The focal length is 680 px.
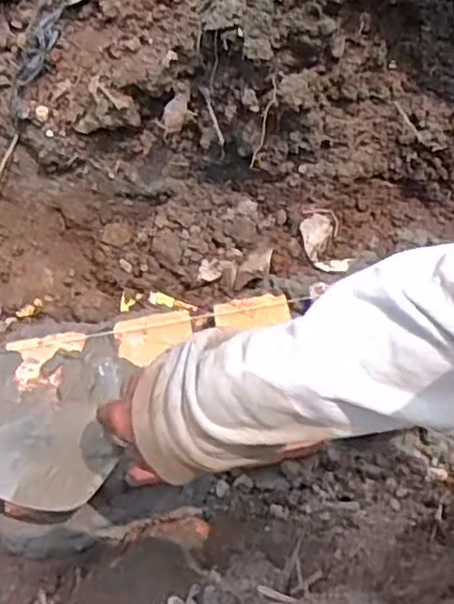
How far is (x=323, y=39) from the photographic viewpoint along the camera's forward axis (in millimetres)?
608

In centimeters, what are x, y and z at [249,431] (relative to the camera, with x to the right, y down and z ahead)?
(1.4, 7.7, 42.9)

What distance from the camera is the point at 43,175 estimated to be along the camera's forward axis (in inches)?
29.73

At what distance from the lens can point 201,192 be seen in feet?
2.457

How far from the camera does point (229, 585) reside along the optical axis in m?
0.546

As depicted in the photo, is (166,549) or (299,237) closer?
(166,549)

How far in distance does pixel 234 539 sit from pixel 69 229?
370mm

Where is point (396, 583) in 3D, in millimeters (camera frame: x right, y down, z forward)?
(126, 205, 535)

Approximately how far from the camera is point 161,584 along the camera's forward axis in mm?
549

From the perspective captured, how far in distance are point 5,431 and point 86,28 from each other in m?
0.401

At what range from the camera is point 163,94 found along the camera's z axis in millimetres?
659

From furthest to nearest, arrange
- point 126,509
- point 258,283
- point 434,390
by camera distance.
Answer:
point 258,283, point 126,509, point 434,390

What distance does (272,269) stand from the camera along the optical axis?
0.747 m

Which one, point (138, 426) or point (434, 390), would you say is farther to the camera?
point (138, 426)

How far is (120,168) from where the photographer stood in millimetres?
731

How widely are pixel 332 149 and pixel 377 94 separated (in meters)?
0.075

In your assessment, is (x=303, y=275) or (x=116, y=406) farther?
(x=303, y=275)

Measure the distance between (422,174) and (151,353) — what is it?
0.360 metres

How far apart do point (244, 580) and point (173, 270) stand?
0.326 m

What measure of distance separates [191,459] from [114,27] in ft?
1.430

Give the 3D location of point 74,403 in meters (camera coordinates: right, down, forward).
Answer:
(-0.139, 0.090, 0.653)

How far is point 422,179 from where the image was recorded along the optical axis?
762 millimetres

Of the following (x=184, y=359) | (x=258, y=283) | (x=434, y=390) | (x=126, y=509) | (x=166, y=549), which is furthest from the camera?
(x=258, y=283)
